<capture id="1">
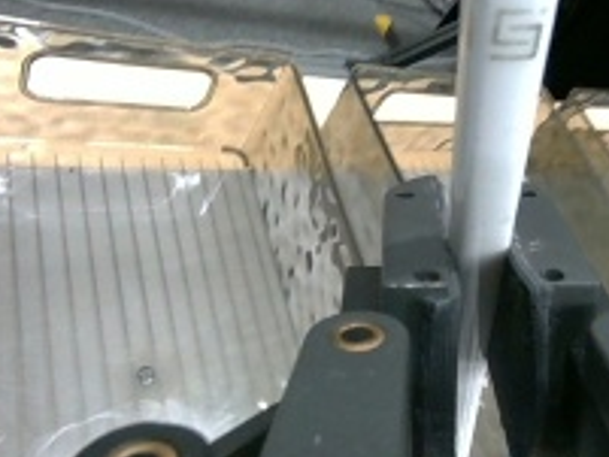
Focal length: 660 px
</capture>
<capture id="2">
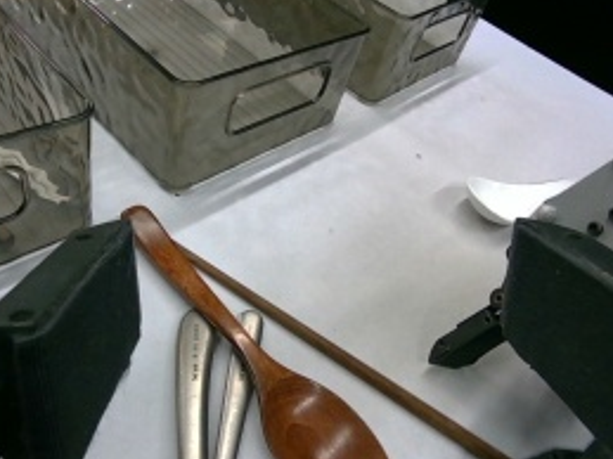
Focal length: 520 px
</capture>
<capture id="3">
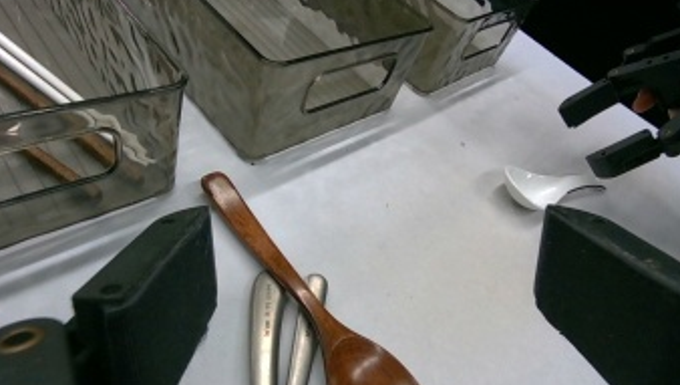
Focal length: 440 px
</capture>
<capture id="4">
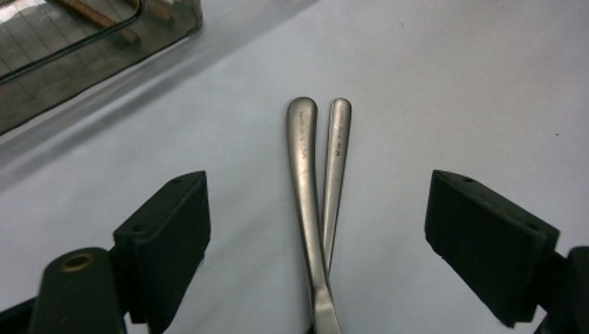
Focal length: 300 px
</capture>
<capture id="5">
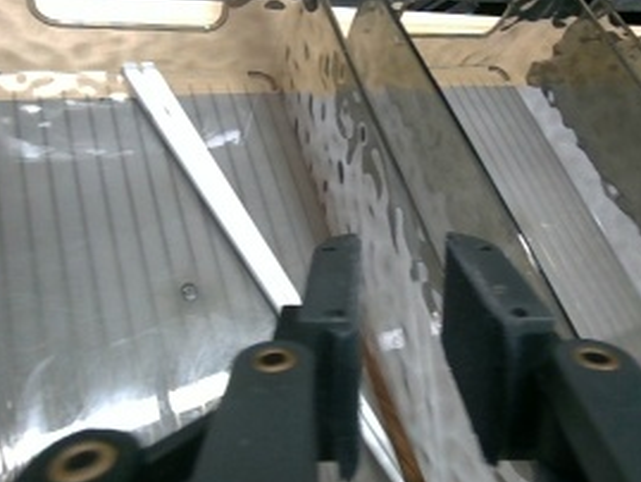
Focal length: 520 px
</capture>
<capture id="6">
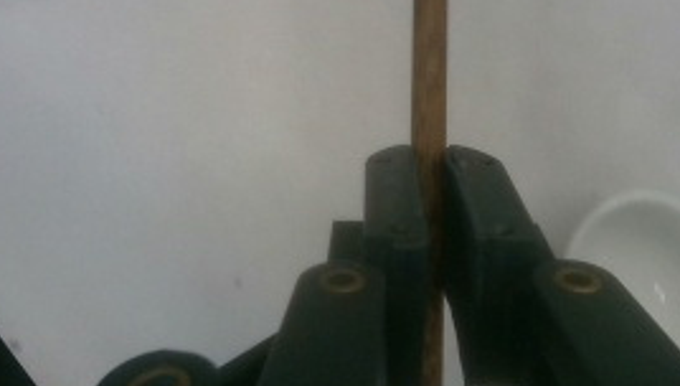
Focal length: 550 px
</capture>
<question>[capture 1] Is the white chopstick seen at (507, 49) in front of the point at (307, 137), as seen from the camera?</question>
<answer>yes</answer>
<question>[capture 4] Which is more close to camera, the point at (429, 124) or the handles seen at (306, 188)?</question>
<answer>the handles seen at (306, 188)</answer>
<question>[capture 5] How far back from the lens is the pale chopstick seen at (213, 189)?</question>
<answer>0.251 metres</answer>
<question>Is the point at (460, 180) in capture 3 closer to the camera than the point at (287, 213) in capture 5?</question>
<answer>no</answer>
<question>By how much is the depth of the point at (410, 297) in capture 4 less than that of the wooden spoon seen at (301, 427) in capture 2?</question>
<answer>0.045 metres</answer>
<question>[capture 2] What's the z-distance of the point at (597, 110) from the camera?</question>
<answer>0.512 metres</answer>
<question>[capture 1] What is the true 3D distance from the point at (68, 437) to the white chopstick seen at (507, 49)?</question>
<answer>0.255 metres</answer>
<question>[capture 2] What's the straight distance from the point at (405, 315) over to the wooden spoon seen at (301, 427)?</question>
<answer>0.098 metres</answer>
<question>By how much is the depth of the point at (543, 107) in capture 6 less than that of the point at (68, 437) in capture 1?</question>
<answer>0.115 metres</answer>
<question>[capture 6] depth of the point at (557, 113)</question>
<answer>0.157 metres</answer>
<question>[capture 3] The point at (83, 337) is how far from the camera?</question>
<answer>0.065 metres</answer>
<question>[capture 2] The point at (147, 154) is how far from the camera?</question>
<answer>0.291 metres</answer>
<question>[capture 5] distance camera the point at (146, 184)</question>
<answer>0.248 metres</answer>
